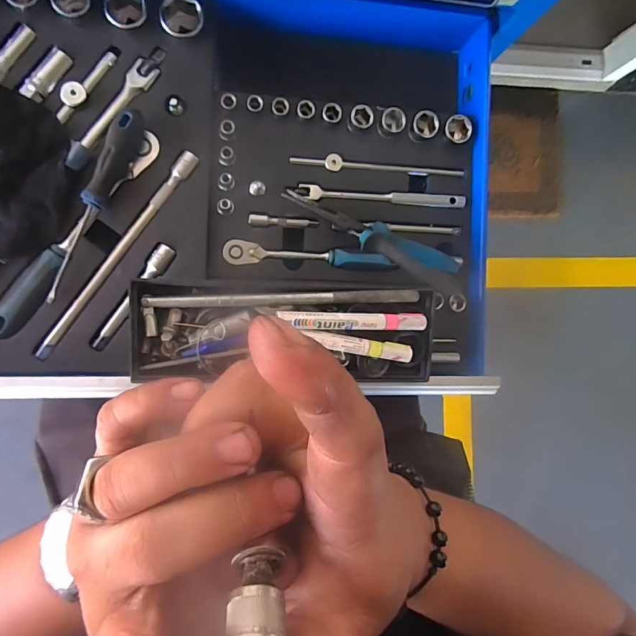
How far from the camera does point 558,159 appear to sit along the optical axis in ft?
4.75

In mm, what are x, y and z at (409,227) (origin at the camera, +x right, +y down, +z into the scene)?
(97, -99, 456)

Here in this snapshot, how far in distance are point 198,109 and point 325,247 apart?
0.19 metres

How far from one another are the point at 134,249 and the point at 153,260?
0.02m

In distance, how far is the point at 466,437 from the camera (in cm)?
146.1

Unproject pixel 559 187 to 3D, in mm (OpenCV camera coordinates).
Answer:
(799, -434, 1454)

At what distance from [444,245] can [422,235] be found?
26 millimetres

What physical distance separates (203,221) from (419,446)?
1.109 ft

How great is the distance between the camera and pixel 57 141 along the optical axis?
36.7cm

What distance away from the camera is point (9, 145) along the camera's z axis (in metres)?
0.35

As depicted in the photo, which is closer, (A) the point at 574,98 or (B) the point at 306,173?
(B) the point at 306,173

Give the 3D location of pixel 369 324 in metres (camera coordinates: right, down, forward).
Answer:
(0.044, 0.006, 0.373)

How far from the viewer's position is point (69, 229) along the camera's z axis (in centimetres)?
37.4

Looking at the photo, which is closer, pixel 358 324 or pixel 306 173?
pixel 358 324

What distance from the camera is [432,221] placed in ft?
1.51

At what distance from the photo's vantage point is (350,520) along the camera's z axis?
0.409 ft

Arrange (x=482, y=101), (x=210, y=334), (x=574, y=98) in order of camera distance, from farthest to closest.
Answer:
(x=574, y=98) → (x=482, y=101) → (x=210, y=334)

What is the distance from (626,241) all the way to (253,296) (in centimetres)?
234.2

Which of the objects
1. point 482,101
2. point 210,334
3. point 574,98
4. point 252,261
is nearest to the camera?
point 210,334

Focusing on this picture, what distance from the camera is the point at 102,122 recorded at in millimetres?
378

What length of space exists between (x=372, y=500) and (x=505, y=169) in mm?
1577

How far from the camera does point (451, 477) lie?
1.491ft

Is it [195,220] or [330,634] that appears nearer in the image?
[330,634]
